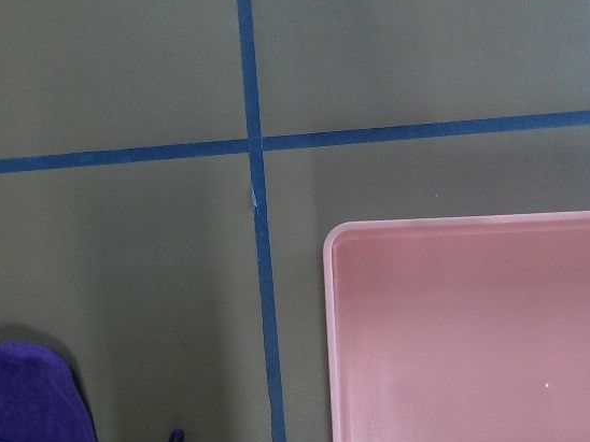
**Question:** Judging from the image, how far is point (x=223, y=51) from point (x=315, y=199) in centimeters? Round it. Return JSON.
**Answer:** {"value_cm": 13}

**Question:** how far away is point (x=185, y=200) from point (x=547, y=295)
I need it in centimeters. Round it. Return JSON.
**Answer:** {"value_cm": 27}

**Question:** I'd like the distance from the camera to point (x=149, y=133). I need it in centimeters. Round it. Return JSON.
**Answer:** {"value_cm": 36}

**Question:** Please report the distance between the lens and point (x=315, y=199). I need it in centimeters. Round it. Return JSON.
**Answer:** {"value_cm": 36}

